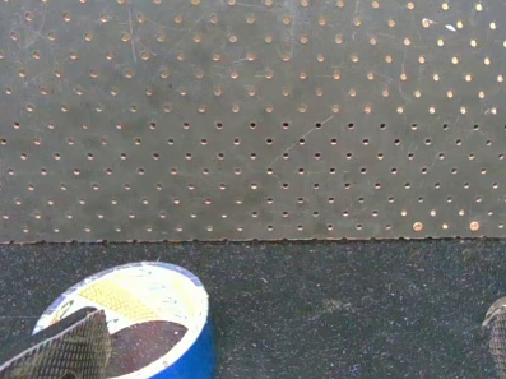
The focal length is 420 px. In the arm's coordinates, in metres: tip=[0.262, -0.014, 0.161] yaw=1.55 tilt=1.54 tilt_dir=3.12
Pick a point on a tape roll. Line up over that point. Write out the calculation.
Tape roll: at (145, 322)
Spot straight below the gripper: below the image
Gap right in the image: about -0.106 m
Gap up in the image: about 0.128 m
Image right, in the arm's axes = (cos(yaw), sin(yaw)) = (cos(1.55), sin(1.55)) = (0.021, 1.000)
Image up, in the arm's axes = (-sin(yaw), cos(yaw)) = (-1.000, 0.021)
Move = gap right * image right + gap up * image up = -0.106 * (0.021, 1.000) + 0.128 * (-1.000, 0.021) = (-0.130, -0.103) m
Target = tip + move = (0.262, -0.014) + (-0.130, -0.103) = (0.132, -0.117) m
Distance to move = sqrt((-0.130)^2 + (-0.103)^2) = 0.166 m
Lined up to begin with (within 0.02 m)? 0.166 >= 0.02, so no
